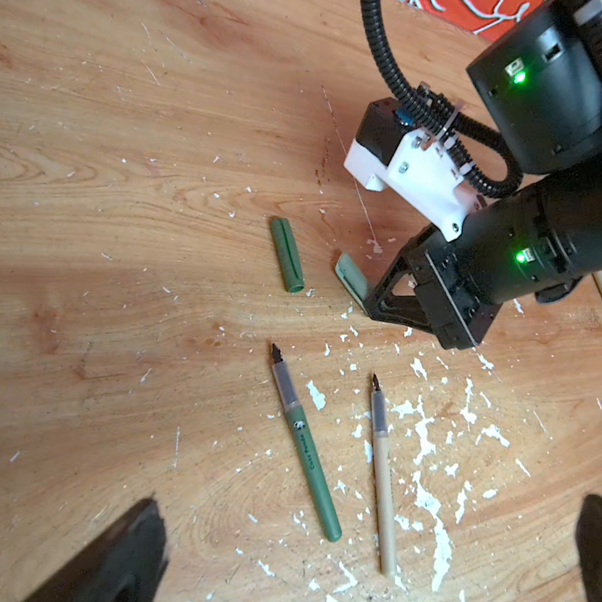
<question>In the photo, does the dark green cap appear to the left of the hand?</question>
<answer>yes</answer>
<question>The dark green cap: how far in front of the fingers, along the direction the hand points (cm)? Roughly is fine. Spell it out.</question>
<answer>twenty-four centimetres</answer>
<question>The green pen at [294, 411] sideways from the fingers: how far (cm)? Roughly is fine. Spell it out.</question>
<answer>left: four centimetres</answer>
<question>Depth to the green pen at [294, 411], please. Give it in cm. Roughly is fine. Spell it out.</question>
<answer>twenty-eight centimetres</answer>
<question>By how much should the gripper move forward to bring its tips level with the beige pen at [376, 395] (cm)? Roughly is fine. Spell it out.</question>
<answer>eighteen centimetres</answer>
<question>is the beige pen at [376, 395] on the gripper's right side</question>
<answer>yes</answer>
